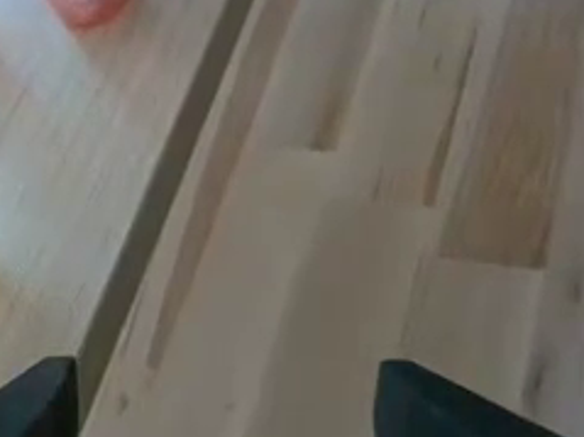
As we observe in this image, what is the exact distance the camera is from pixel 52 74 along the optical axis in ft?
0.667

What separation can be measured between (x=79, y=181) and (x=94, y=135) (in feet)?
0.044

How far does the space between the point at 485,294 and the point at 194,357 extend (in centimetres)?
11.2

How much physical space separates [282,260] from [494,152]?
0.093m

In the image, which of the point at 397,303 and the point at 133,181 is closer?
the point at 133,181

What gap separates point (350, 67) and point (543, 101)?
0.085m

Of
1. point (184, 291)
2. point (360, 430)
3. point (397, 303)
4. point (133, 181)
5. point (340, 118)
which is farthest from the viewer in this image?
point (340, 118)

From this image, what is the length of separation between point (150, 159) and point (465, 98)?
0.201m

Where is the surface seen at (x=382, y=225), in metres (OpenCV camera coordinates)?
(0.034, 0.003, 0.324)

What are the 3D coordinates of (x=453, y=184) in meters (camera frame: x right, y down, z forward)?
(0.062, -0.013, 0.326)

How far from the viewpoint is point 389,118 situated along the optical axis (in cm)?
35.2

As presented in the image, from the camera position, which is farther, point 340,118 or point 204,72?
point 340,118

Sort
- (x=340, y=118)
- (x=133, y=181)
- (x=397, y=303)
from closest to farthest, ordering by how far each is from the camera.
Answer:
(x=133, y=181), (x=397, y=303), (x=340, y=118)

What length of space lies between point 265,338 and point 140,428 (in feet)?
0.198

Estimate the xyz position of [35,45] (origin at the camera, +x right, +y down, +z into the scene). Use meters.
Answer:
(-0.070, -0.048, 0.212)

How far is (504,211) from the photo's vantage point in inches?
12.39

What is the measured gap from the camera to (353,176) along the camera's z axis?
341 millimetres

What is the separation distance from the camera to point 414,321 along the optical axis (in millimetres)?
299

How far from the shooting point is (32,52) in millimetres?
211

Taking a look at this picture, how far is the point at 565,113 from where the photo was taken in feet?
1.087

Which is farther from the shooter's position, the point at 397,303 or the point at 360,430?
the point at 397,303

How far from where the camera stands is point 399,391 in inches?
3.92

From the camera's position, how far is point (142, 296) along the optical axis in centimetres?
33.5
